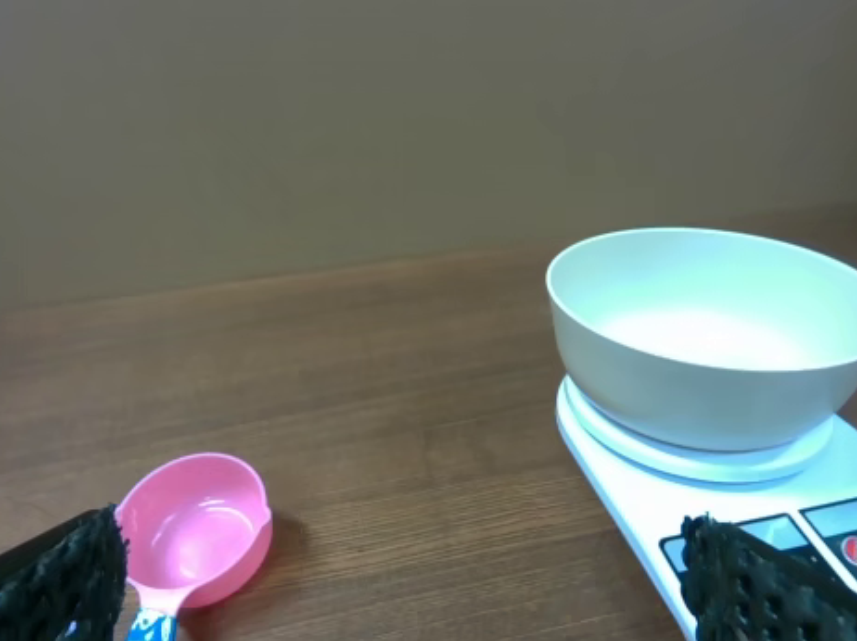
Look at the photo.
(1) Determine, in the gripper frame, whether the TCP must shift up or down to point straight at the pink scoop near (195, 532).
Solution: down
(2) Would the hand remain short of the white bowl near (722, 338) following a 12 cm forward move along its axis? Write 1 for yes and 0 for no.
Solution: 1
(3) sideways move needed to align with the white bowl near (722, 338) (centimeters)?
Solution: 19.0 to the right
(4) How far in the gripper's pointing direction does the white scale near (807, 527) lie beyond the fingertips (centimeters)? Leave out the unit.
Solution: 13.9
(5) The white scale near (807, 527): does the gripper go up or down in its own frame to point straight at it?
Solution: down
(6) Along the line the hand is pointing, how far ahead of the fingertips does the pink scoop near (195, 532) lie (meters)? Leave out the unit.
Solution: 0.163
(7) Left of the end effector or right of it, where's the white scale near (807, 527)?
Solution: right
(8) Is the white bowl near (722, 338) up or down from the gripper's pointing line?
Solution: down
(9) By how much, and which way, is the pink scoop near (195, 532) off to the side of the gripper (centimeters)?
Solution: 11.5 to the left
